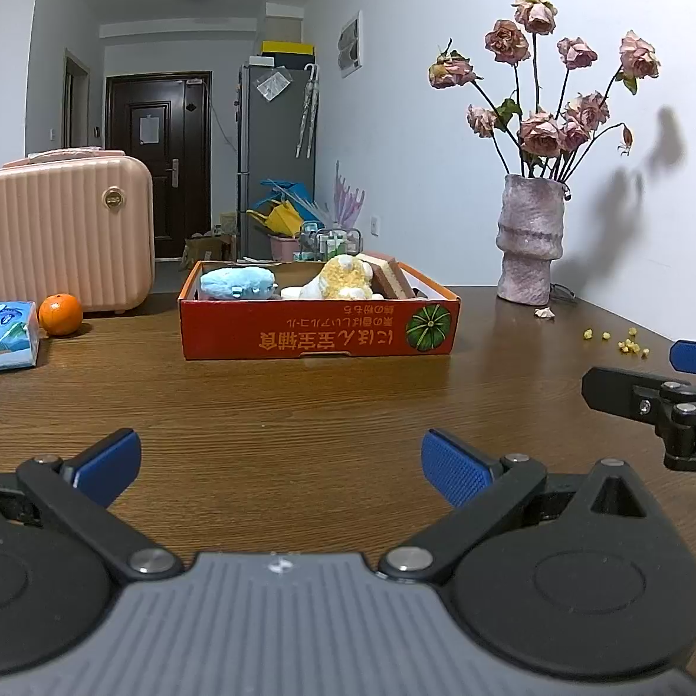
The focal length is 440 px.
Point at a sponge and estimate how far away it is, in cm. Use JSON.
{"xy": [391, 278], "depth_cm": 53.7}
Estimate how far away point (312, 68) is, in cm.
287.9
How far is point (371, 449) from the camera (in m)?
0.337
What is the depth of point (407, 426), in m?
0.368
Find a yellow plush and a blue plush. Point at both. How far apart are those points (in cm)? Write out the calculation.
Yellow plush: at (341, 278), depth ≈ 51.7 cm
Blue plush: at (236, 285), depth ≈ 49.7 cm
Gap in the image plane ≈ 12.2 cm
Depth gap = 51.7 - 49.7 = 2.0 cm
Straight-line distance = √(gap in the image plane² + depth gap²) = √(12.2² + 2.0²) = 12.4 cm
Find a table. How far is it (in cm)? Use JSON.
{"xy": [285, 401], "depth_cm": 41.2}
